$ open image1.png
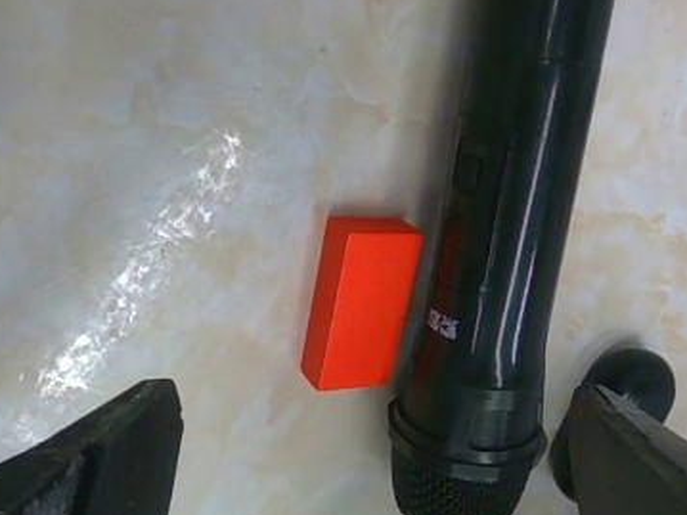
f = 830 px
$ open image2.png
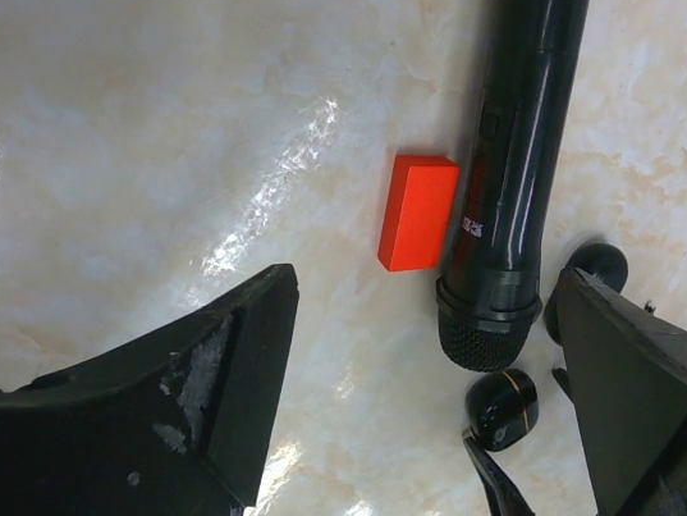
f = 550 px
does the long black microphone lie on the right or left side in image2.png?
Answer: right
